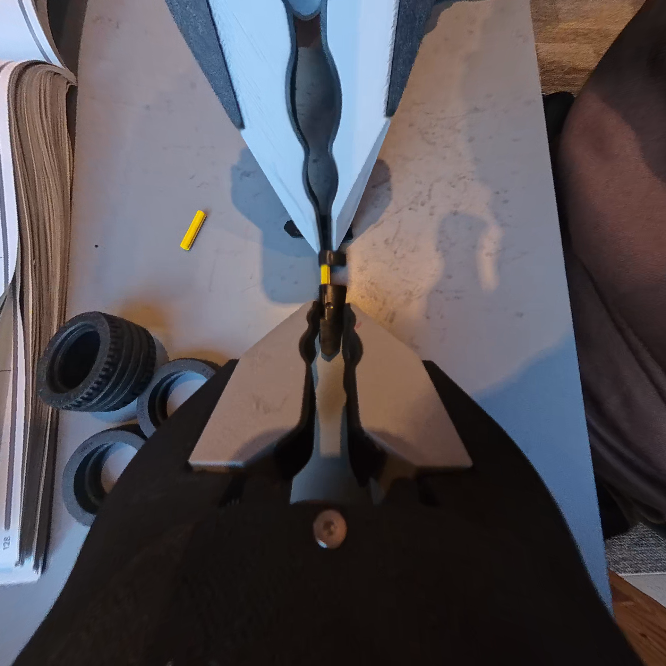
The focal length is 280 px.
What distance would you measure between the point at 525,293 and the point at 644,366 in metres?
0.069

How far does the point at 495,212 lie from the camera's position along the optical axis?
166 mm

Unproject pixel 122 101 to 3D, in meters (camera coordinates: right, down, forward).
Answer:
(-0.128, -0.141, 0.169)

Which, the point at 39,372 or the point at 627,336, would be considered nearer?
the point at 39,372

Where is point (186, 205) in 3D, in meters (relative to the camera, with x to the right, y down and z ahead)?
(-0.084, -0.074, 0.161)

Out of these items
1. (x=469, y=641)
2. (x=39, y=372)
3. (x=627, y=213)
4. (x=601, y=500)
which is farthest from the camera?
(x=601, y=500)

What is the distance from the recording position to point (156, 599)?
1.65 inches

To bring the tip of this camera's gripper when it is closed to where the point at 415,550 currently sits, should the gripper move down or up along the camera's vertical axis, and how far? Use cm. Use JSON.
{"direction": "down", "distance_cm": 5.2}

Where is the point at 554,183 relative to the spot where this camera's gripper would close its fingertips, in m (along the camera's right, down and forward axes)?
(0.142, -0.081, 0.027)

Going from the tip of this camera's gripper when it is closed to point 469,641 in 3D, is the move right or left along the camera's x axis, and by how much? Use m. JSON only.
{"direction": "right", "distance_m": 0.019}

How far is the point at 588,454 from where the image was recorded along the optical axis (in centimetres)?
14.7

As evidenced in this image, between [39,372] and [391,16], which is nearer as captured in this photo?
[391,16]

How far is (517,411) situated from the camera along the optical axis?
0.149 metres

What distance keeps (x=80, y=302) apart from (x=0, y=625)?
0.496 ft

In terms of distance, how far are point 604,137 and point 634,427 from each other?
16.9 centimetres

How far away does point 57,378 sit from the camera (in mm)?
122

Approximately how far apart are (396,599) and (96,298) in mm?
186

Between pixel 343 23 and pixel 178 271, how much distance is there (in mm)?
129

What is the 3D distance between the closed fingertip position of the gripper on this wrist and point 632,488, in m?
0.249

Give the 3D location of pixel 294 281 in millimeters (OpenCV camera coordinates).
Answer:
(-22, -29, 157)

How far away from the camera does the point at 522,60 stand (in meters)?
0.182

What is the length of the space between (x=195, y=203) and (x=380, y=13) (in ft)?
0.399

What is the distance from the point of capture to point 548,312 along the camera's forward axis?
0.518 ft

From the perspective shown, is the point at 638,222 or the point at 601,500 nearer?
the point at 638,222

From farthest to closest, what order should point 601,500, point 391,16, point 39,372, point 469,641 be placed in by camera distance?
point 601,500 > point 39,372 > point 391,16 > point 469,641

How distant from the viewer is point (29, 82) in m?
0.139

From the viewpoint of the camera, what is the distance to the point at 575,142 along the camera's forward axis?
0.172 meters
